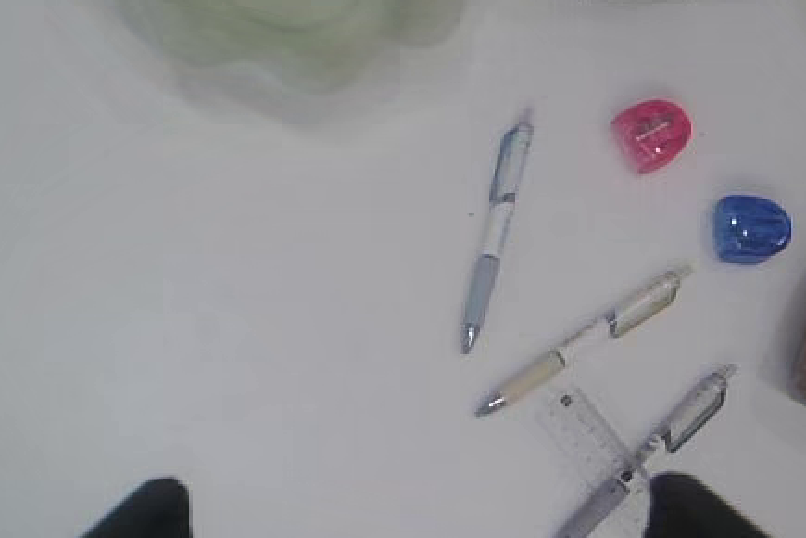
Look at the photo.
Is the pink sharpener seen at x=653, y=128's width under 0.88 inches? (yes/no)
No
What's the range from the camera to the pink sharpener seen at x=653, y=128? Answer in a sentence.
Looking through the camera, the pink sharpener seen at x=653, y=128 is about 20.4 inches away.
